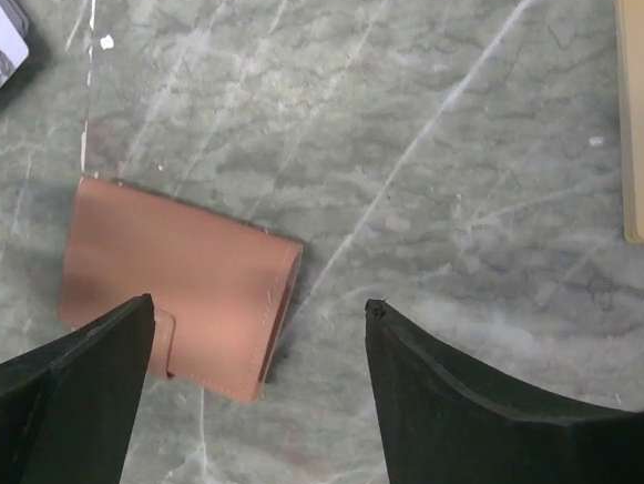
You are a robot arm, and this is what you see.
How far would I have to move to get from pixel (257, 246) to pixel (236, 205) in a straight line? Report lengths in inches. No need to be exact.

1 inch

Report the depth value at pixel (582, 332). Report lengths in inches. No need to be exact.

8 inches

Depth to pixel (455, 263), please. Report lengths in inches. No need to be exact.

8 inches

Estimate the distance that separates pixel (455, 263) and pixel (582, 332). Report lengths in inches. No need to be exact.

2 inches

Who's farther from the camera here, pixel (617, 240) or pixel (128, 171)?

pixel (128, 171)

